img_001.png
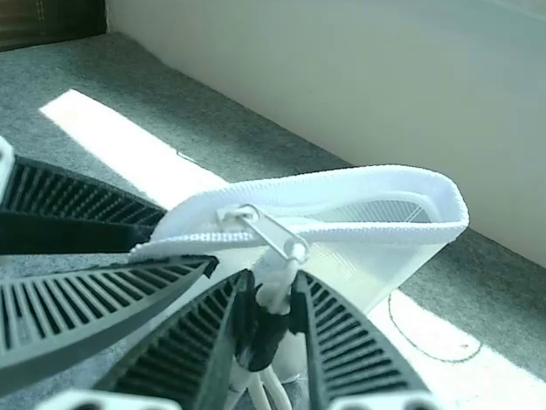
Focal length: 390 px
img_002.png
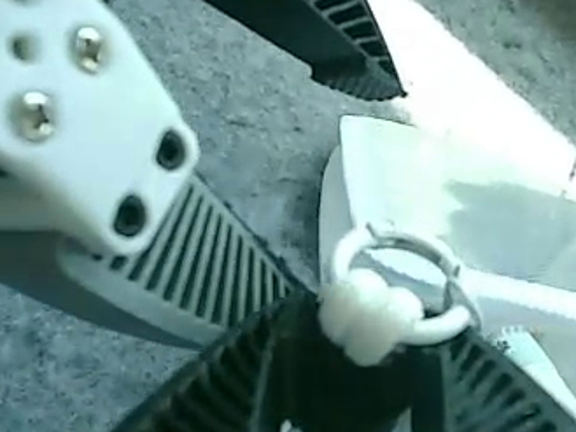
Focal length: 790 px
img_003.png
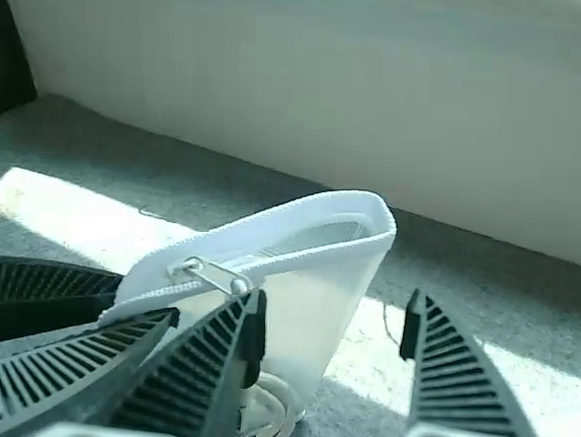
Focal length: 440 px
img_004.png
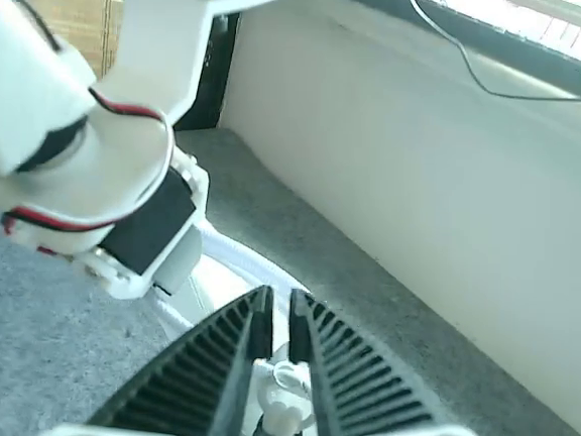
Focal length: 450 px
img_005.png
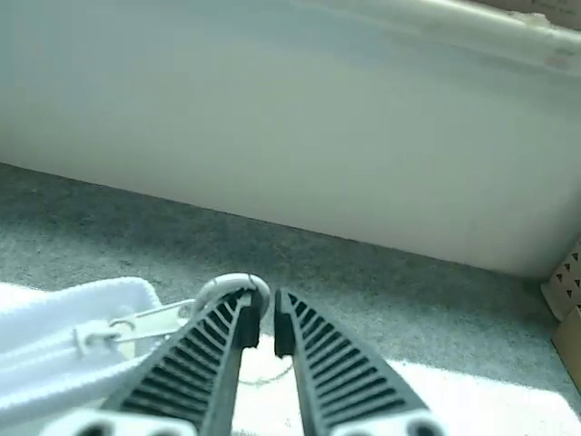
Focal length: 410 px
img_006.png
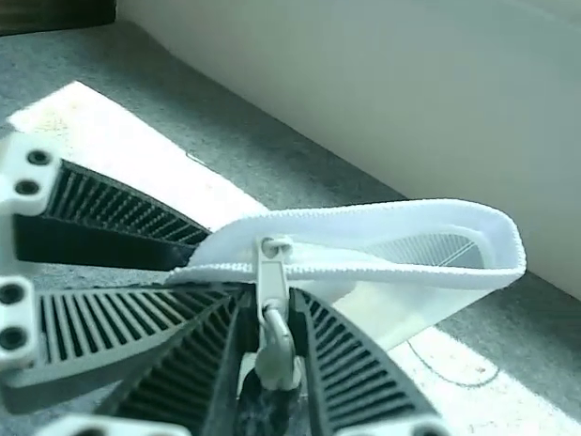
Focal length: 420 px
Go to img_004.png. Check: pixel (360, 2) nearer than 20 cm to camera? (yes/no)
no
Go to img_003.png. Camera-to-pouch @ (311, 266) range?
18.9 cm
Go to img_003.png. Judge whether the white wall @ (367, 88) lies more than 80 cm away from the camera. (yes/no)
no
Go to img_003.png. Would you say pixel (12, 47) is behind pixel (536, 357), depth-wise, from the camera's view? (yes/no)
yes
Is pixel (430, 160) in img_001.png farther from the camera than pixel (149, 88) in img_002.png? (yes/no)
yes
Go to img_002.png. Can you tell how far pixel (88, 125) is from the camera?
10.4 cm
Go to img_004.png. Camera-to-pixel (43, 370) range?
34.9 cm
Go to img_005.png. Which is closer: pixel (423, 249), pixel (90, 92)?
pixel (90, 92)
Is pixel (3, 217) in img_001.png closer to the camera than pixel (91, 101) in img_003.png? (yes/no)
yes
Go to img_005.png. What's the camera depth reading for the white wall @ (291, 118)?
42.3 cm
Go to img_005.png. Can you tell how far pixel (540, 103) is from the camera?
39.0 cm
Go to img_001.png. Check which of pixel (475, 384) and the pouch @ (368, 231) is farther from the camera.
pixel (475, 384)
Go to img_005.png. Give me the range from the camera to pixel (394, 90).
39.9 cm
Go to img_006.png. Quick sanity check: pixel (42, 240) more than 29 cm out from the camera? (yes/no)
no
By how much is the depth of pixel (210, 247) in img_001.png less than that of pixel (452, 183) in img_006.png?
35.9 cm
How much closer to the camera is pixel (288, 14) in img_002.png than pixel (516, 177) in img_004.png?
28.9 cm
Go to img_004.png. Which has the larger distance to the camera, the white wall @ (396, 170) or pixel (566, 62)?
the white wall @ (396, 170)
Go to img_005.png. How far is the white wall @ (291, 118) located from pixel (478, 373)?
29.6 cm
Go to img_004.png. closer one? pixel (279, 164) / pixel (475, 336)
pixel (475, 336)
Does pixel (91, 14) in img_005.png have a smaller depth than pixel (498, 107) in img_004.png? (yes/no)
yes
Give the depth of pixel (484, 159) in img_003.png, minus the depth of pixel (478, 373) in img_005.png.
12.9 cm
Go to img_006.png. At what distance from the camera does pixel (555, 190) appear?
43.7 cm
